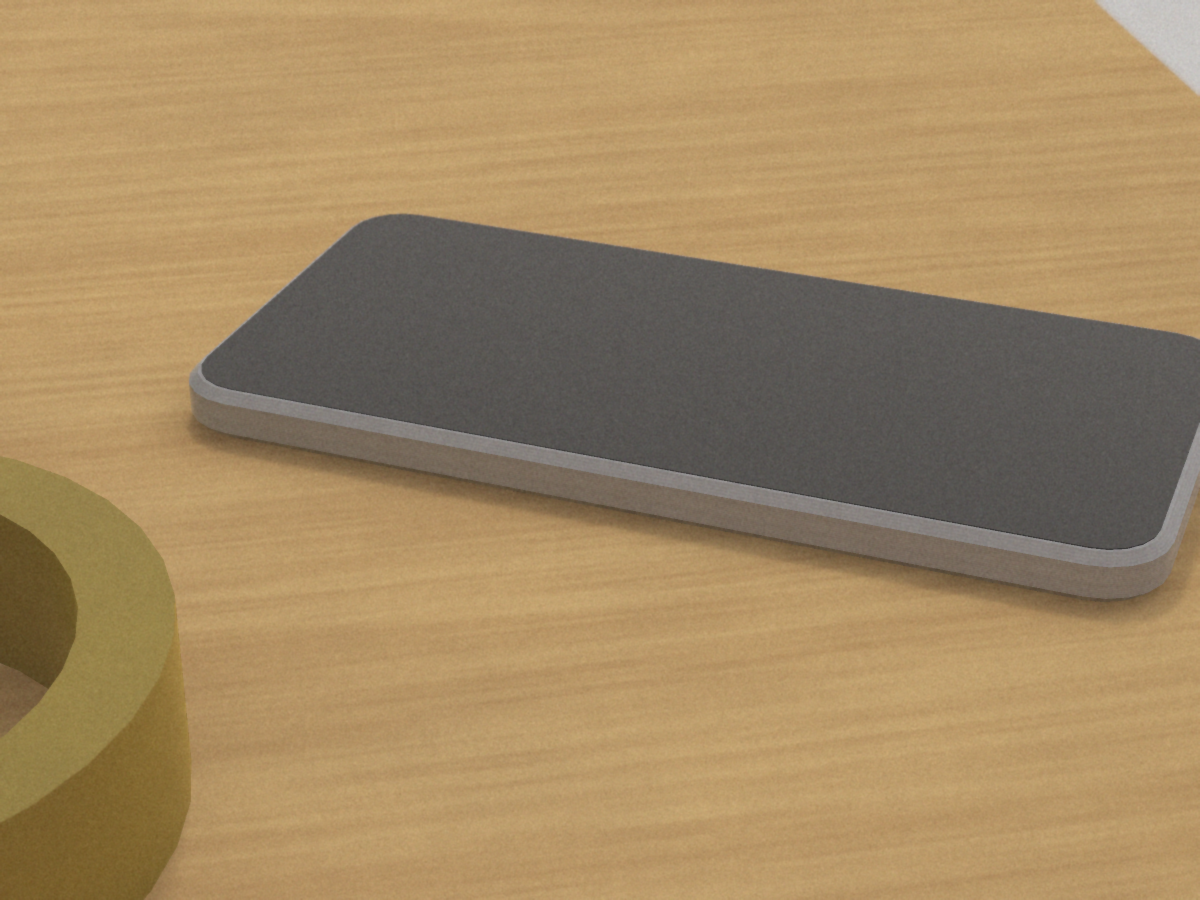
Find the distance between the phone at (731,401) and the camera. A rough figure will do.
0.38 meters
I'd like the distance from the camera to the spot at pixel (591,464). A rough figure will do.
0.36 meters
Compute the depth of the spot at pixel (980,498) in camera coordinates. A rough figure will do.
0.35 meters
